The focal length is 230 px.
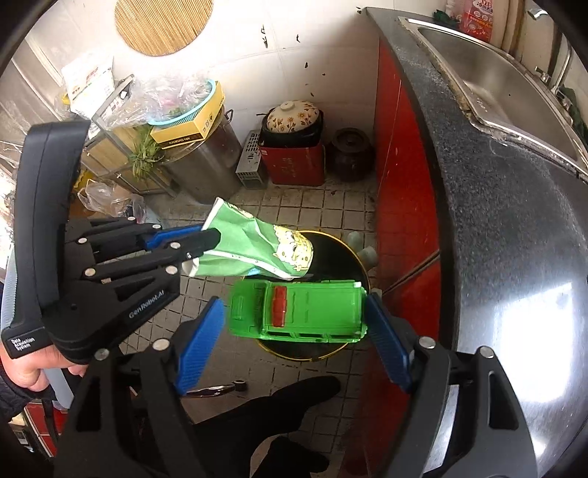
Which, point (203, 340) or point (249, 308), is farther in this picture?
point (249, 308)

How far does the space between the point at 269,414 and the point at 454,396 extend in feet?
1.62

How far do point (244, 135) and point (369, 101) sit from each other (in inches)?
27.51

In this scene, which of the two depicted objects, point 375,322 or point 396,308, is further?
point 396,308

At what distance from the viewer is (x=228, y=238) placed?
0.17 metres

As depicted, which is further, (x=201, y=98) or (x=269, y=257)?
(x=201, y=98)

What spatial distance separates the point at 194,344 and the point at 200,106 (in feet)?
2.83

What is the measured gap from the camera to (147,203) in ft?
4.15

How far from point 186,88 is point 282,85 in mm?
418

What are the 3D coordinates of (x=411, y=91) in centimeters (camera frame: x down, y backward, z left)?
(-18.2, -20.4, -14.2)

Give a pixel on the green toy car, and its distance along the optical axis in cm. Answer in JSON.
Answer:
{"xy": [298, 311], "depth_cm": 10.9}

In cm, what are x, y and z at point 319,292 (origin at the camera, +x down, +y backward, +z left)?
(2.7, -11.2, -1.3)

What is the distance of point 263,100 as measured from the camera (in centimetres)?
91.5

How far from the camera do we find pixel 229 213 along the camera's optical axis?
0.17 meters

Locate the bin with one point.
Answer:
(331, 257)

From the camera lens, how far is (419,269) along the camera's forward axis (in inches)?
11.94

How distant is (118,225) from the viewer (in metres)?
0.13

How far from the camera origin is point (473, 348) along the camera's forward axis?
100 millimetres

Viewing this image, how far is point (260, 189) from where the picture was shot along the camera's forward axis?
112.4 cm
